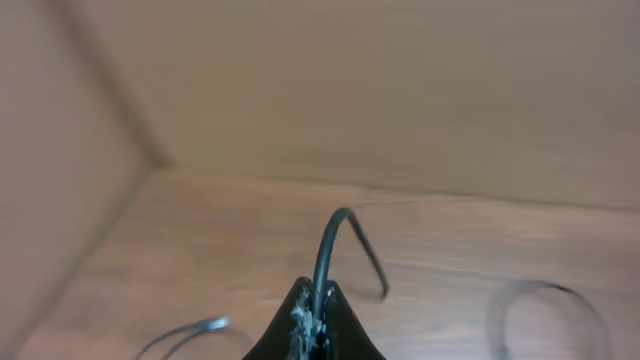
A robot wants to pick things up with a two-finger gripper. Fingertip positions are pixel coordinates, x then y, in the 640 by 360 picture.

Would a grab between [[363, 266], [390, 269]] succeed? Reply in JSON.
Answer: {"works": true}

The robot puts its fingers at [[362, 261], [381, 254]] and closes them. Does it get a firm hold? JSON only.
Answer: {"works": true}

